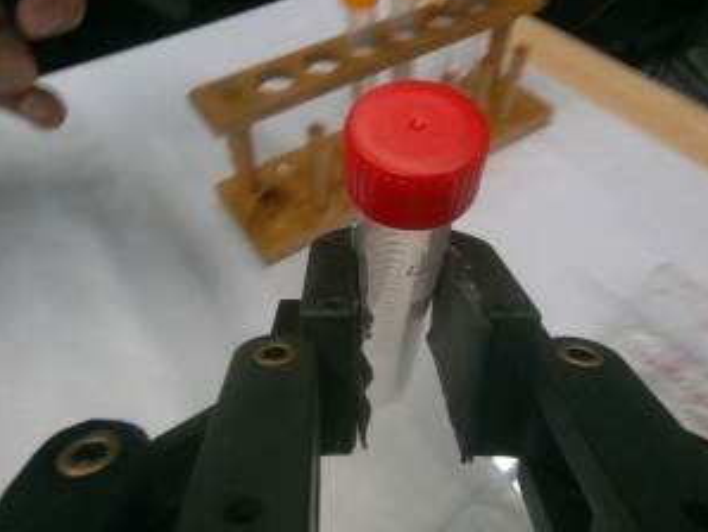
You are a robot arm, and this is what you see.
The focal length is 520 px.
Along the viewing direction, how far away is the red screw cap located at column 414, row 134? About 5.8 cm
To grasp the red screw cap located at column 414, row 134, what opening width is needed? About 1.6 cm
